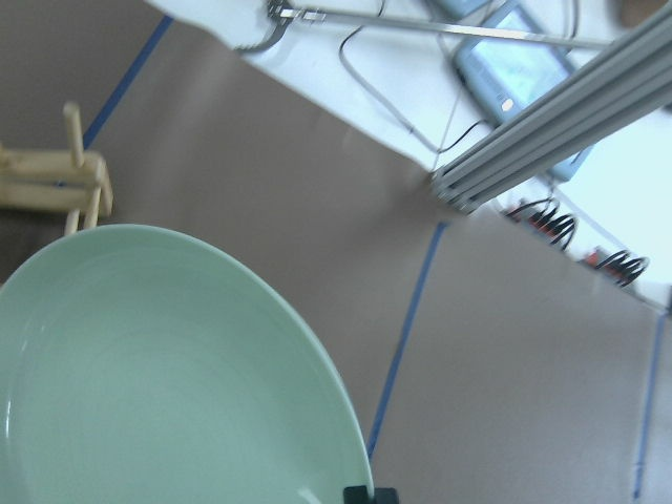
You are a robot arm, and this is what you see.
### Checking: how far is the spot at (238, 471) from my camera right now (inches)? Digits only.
7.4

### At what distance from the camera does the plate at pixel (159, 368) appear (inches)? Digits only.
7.8

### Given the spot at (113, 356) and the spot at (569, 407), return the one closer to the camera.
spot at (113, 356)

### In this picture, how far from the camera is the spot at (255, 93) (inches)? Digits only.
20.7

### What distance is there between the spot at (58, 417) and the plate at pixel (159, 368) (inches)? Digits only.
2.0

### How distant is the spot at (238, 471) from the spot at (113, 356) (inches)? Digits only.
2.7

